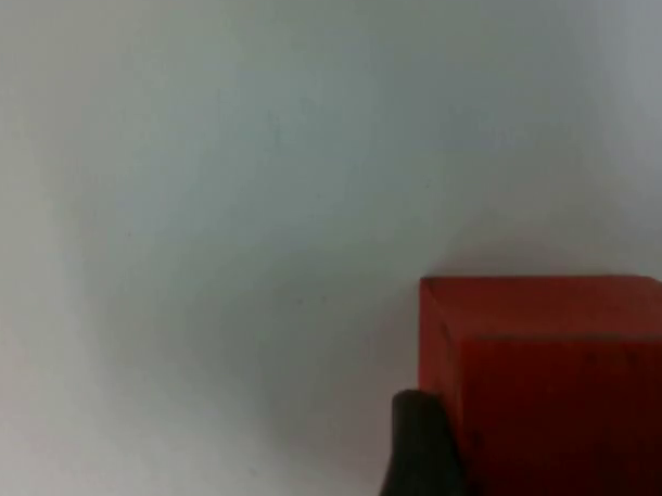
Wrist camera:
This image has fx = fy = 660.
The z-distance from the camera to the spot at (234, 156) is 13.9 cm.
The camera sees the spot at (34, 163) at a depth of 14.0 cm.
From where the picture was taken, the spot at (487, 289) is about 13.1 cm away.
